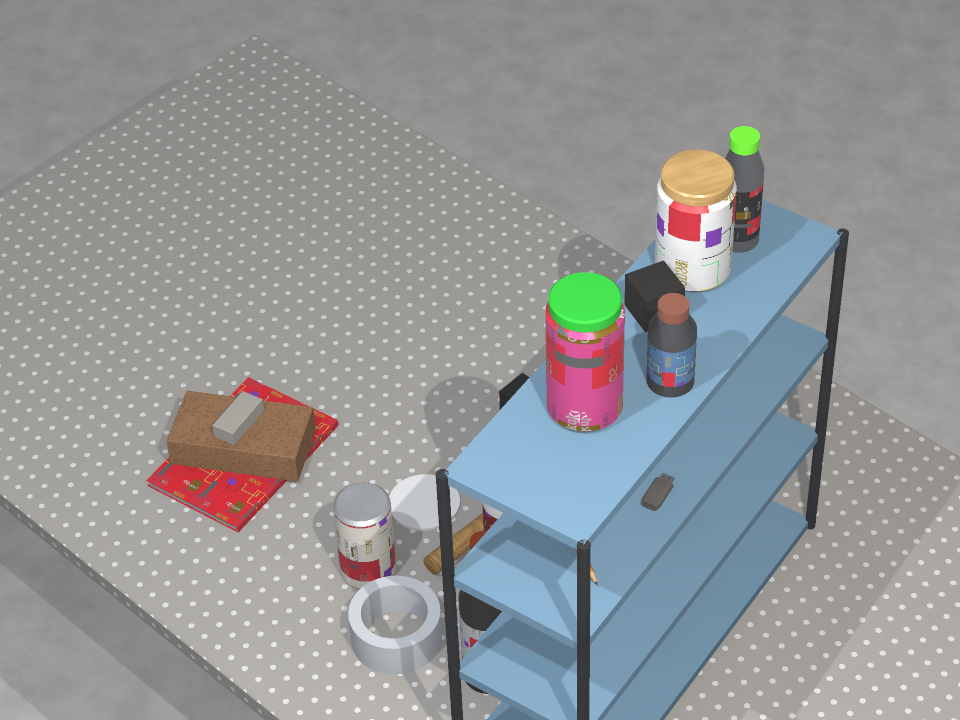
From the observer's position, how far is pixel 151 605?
2.71m

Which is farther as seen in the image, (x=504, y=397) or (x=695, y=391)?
(x=504, y=397)

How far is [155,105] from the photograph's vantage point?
3.34 metres

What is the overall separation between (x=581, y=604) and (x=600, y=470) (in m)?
0.13

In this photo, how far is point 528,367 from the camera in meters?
2.96

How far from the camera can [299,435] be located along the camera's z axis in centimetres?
281.5

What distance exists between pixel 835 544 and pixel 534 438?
0.64 meters

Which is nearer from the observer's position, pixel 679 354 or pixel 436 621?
pixel 679 354

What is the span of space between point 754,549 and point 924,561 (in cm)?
19.9

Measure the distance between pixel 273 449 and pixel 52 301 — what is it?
453 millimetres

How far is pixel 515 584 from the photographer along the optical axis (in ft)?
7.57

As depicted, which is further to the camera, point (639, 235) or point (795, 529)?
point (639, 235)

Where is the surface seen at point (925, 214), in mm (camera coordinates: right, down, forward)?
(818, -267, 4266)

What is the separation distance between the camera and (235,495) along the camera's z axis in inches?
110.56

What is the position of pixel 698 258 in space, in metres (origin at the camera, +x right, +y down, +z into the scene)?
(0.219, -0.102, 2.327)

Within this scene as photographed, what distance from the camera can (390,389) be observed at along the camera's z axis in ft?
9.64

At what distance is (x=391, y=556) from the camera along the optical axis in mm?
2695
